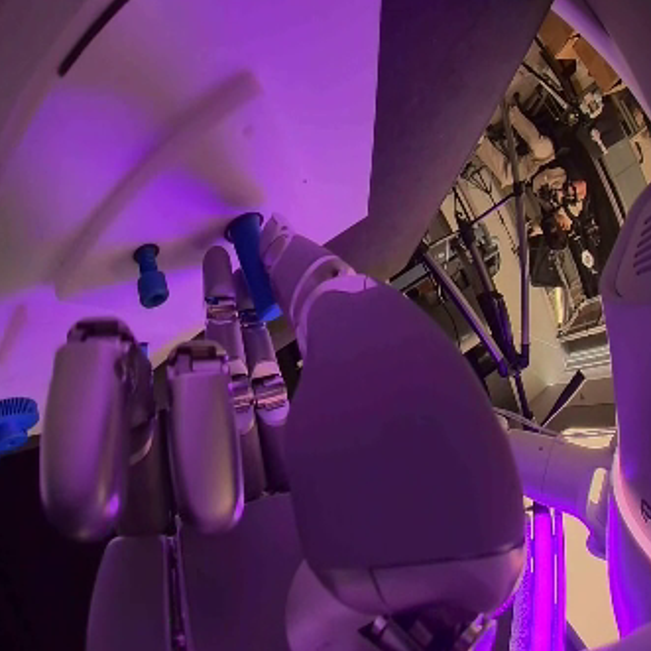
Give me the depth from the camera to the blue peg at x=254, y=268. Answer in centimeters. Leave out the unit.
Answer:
12.0
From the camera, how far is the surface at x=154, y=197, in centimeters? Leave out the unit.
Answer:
8.2
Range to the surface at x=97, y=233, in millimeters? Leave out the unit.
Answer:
76
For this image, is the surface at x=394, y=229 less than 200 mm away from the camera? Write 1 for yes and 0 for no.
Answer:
0
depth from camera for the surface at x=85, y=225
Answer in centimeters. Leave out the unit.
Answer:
7.1
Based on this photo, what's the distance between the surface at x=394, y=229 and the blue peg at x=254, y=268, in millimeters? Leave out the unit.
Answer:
239
